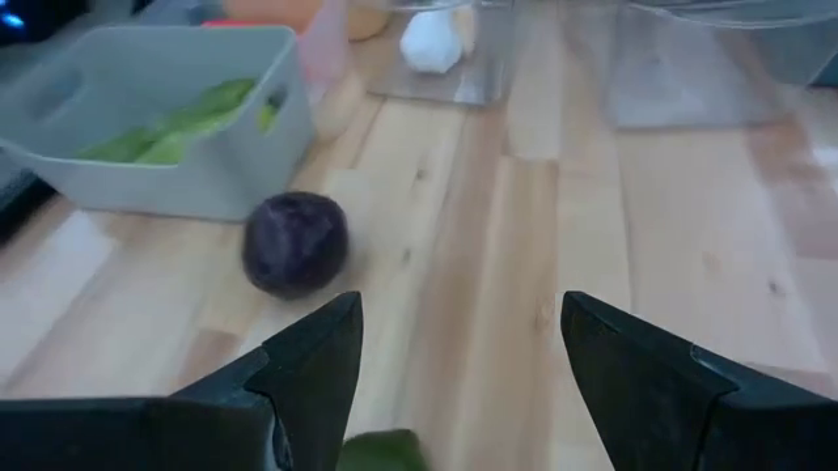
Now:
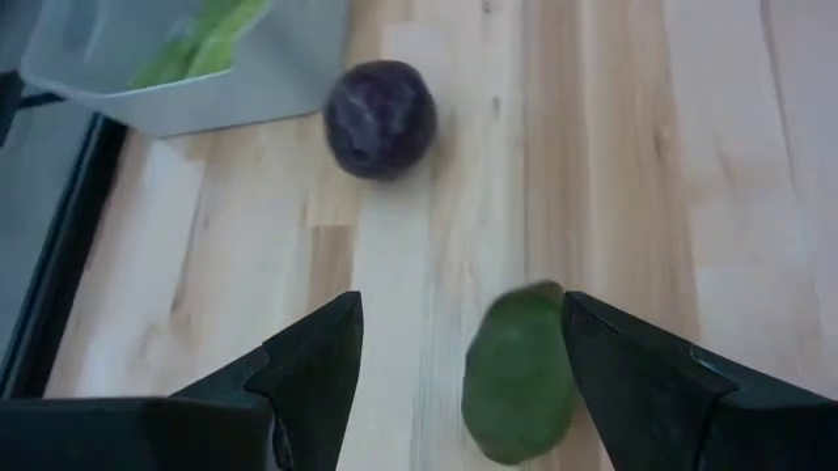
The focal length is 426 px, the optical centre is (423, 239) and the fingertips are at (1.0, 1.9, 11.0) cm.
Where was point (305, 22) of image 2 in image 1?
[258, 147]
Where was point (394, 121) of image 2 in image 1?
[306, 246]
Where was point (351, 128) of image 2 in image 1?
[265, 244]
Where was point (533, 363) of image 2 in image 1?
out of view
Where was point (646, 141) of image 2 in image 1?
[527, 315]
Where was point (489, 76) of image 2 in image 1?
[407, 230]
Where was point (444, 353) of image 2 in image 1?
out of view
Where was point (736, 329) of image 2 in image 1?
out of view
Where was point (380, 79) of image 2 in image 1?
[304, 208]
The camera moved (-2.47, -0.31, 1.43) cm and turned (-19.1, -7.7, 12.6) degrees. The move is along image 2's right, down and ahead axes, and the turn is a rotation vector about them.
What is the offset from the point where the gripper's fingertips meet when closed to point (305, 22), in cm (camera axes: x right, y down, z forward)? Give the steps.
In image 1: (258, 147)
Lens distortion: small
Without the rotation = (258, 147) rotated by (19.1, 7.7, -12.6) degrees = (272, 28)
Shift in x = 272 - 305 = -33 px
Pixels from centre = 272 - 423 = -151 px
Depth = (focal length · move right - pixels from centre · move ahead) / shift = (426 · (-2.47) - (-151) · 1.43) / (-33) = (-1052.22 - (-215.93)) / (-33) = -836.29 / (-33) = 25.3 cm
Right of the camera = (x - centre x) · depth / focal length = (305 - 423) · 25.3 / 426 = -7.0 cm
Down from the camera = (y - centre y) · depth / focal length = (22 - 239) · 25.3 / 426 = -12.9 cm
From the fingertips = (right, down, depth) - fingertips = (-7.0, -12.9, 25.3) - (1.0, 1.9, 11.0) = (-8.0, -14.8, 14.3) cm
Between the fingers? no
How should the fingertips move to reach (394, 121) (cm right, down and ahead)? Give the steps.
In image 1: (306, 246)
Lens distortion: small
Without the rotation = (306, 246) rotated by (19.1, 7.7, -12.6) degrees = (351, 122)
Shift in x = 351 - 394 = -43 px
Pixels from centre = 351 - 423 = -72 px
Depth = (focal length · move right - pixels from centre · move ahead) / shift = (426 · (-2.47) - (-72) · 1.43) / (-43) = (-1052.22 - (-102.96)) / (-43) = -949.26 / (-43) = 22.1 cm
Right of the camera = (x - centre x) · depth / focal length = (394 - 423) · 22.1 / 426 = -1.5 cm
Down from the camera = (y - centre y) · depth / focal length = (121 - 239) · 22.1 / 426 = -6.1 cm
From the fingertips = (right, down, depth) - fingertips = (-1.5, -6.1, 22.1) - (1.0, 1.9, 11.0) = (-2.5, -8.0, 11.1) cm
Between the fingers? no
